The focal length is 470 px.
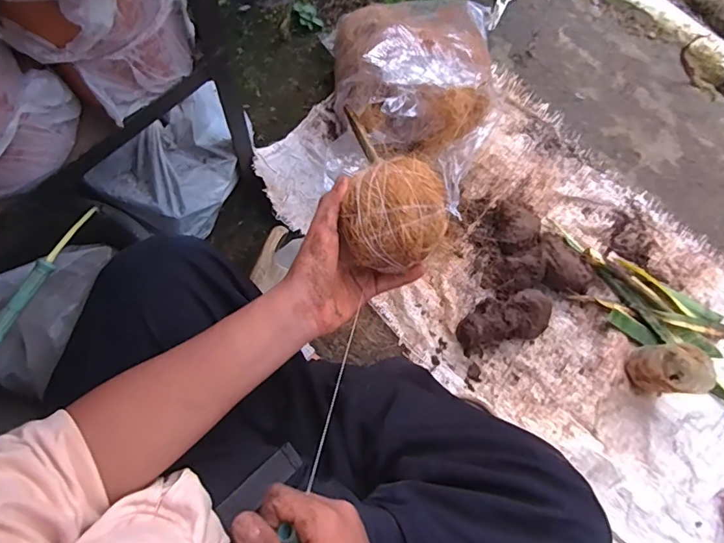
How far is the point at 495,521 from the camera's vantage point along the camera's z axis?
0.480 metres

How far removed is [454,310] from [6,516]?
24.15 inches

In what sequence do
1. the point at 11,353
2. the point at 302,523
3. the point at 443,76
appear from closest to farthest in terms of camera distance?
1. the point at 302,523
2. the point at 11,353
3. the point at 443,76

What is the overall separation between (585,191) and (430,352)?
390mm

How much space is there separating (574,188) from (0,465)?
852 millimetres

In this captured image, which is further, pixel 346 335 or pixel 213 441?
pixel 346 335

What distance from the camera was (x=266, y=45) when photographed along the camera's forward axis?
0.852 meters

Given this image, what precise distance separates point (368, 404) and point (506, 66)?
0.661 metres

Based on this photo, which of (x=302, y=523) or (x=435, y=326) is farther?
(x=435, y=326)

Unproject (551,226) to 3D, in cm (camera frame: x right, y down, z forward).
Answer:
(31.3, -7.9, 81.8)

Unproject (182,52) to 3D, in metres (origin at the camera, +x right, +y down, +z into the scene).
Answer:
(-0.180, -0.219, 0.443)

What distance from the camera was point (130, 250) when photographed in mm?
431

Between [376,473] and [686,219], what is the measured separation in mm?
699

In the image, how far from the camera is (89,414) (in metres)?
0.373

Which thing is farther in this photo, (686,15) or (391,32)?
(686,15)

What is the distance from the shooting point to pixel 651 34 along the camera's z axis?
967 millimetres

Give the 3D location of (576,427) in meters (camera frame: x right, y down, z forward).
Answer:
(0.313, 0.225, 0.753)

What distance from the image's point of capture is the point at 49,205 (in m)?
0.461

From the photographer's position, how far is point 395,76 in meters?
0.667

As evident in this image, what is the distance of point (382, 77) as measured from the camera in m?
0.667

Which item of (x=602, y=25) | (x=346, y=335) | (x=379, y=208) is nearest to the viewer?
(x=379, y=208)

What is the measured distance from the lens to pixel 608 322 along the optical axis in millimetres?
792

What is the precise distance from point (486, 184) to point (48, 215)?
2.152 feet
